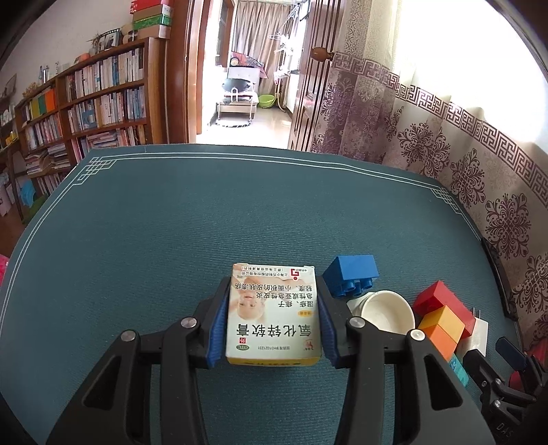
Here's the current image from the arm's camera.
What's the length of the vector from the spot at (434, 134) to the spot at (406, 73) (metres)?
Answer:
0.176 metres
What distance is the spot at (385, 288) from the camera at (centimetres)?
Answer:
16.5 centimetres
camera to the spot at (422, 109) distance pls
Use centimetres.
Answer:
34.3 centimetres
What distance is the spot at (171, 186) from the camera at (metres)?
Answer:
0.228 metres
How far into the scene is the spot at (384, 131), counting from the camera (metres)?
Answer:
0.463 metres
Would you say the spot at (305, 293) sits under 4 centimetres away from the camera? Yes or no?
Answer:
No
